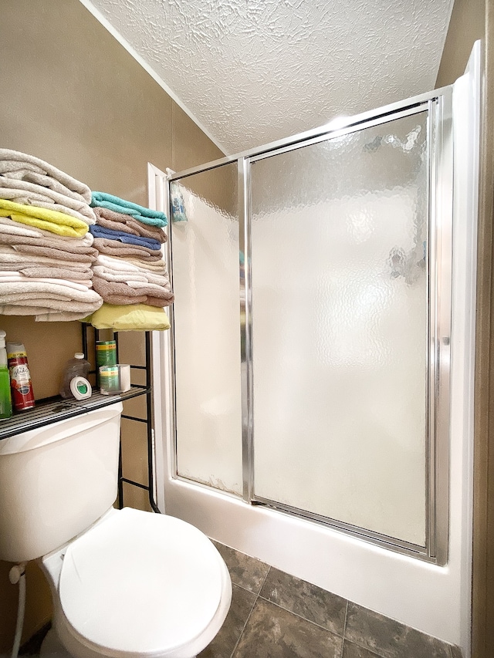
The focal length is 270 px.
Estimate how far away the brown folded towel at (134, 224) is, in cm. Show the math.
Edges: (94, 213), (167, 236)
True size: about 26.8 cm
Size in pixels = sqrt((167 - 94)^2 + (236 - 213)^2) = 77 px
Distance = focal length * true size / size in pixels = 270 * 26.8 / 77 = 94.0 cm
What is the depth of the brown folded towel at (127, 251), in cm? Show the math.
Edges: (92, 244), (162, 257)
True size: about 24.5 cm
Size in pixels = sqrt((162 - 92)^2 + (257 - 244)^2) = 71 px
Distance = focal length * true size / size in pixels = 270 * 24.5 / 71 = 93.2 cm
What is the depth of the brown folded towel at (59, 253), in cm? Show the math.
Edges: (14, 250), (97, 254)
True size: about 22.5 cm
Size in pixels = sqrt((97 - 14)^2 + (254 - 250)^2) = 83 px
Distance = focal length * true size / size in pixels = 270 * 22.5 / 83 = 73.2 cm
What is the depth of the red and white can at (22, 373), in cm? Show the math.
Edges: (16, 343), (24, 411)
True size: about 20.1 cm
Size in pixels = sqrt((24 - 16)^2 + (411 - 343)^2) = 68 px
Distance = focal length * true size / size in pixels = 270 * 20.1 / 68 = 79.8 cm
